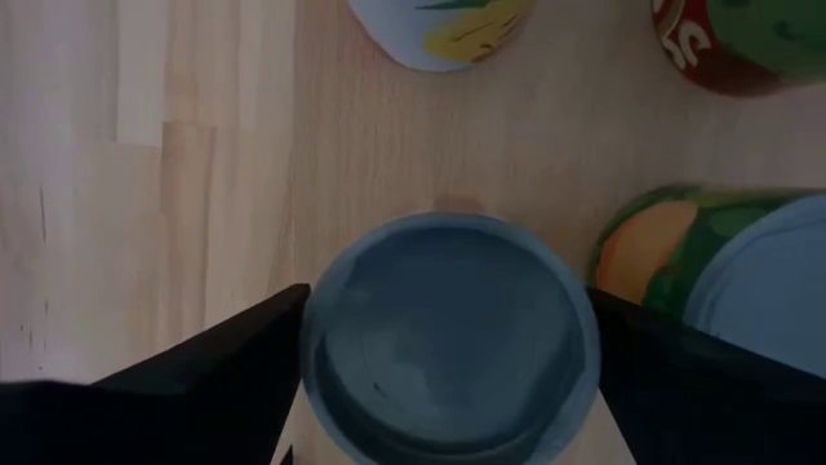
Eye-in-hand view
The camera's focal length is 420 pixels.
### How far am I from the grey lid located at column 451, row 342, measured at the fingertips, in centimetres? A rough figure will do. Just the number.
1

